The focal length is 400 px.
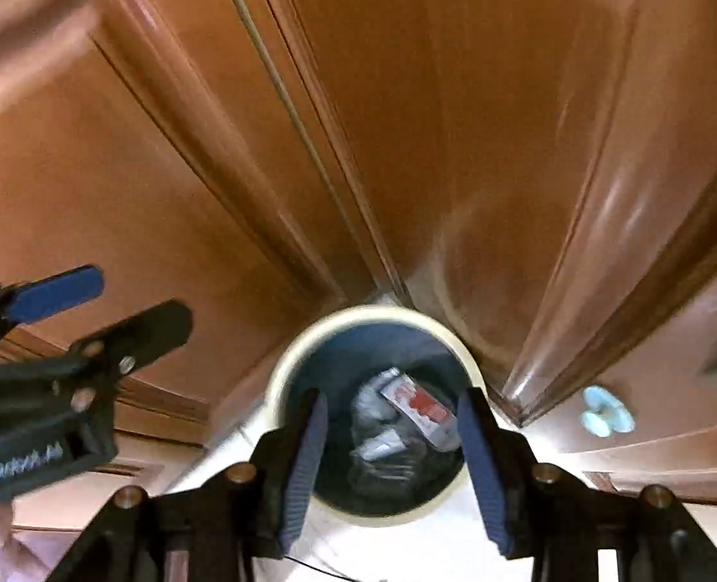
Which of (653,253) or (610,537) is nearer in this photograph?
(610,537)

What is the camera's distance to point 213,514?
0.06m

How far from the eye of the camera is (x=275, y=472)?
0.282ft

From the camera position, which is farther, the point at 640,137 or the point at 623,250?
the point at 623,250

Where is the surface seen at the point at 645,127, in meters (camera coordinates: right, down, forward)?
(0.059, -0.035, 0.060)

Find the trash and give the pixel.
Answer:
(413, 419)

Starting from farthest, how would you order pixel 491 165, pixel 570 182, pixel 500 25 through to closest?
pixel 491 165, pixel 570 182, pixel 500 25

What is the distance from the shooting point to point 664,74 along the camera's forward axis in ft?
0.15

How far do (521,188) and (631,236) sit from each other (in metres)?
0.04

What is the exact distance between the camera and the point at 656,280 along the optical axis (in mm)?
85

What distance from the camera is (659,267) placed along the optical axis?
0.266 feet

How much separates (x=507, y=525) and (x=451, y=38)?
124 mm

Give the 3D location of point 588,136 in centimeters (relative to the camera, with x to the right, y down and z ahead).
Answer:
(5.5, -3.8, 7.7)

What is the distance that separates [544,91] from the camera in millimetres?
80

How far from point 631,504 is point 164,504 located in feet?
0.34

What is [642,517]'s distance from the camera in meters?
0.05

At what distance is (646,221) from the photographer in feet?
0.25
